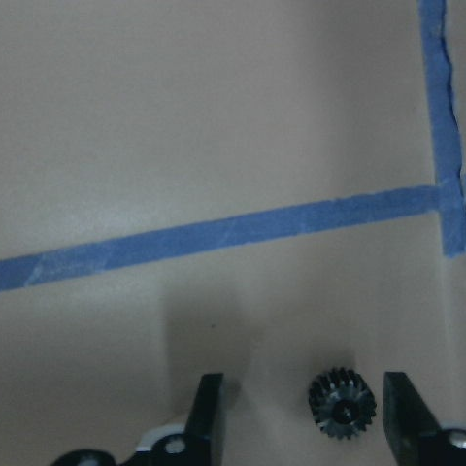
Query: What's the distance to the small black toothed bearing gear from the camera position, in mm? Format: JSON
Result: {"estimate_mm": 152}
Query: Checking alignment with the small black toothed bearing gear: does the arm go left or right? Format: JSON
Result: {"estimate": "right"}
